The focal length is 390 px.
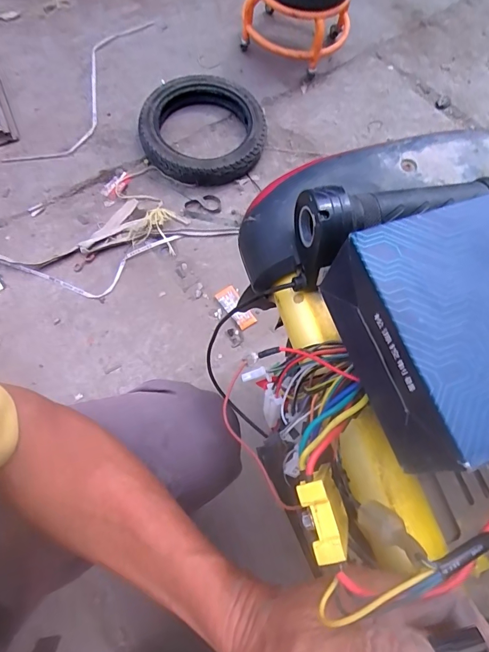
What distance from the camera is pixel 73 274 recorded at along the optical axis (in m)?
0.914

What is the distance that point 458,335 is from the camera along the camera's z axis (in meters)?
0.162

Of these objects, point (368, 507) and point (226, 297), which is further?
point (226, 297)

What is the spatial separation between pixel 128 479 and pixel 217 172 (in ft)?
2.840

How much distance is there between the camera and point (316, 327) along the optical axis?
0.282 meters

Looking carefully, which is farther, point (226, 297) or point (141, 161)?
point (141, 161)

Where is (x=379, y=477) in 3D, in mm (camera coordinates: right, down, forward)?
(85, 95, 245)

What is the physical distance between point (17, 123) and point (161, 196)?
395 mm

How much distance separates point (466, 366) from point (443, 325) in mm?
19

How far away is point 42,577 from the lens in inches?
15.86

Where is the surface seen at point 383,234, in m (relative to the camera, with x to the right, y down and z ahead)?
(0.063, -0.041, 0.177)

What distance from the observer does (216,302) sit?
92.7 centimetres

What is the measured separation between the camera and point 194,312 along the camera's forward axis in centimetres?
91.8

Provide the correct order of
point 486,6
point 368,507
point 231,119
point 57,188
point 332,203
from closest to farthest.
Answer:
point 368,507
point 332,203
point 57,188
point 231,119
point 486,6

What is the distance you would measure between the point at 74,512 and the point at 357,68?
143.8 cm

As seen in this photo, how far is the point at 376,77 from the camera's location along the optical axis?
1.249 metres

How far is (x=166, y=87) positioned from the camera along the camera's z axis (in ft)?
3.496

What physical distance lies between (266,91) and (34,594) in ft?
4.115

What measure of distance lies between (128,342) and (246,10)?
1004mm

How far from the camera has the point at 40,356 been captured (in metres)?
0.865

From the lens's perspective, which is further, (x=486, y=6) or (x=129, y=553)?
(x=486, y=6)

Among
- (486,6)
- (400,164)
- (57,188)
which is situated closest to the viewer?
(400,164)

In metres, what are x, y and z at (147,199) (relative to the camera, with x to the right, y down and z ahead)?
(-0.248, -0.324, 1.002)
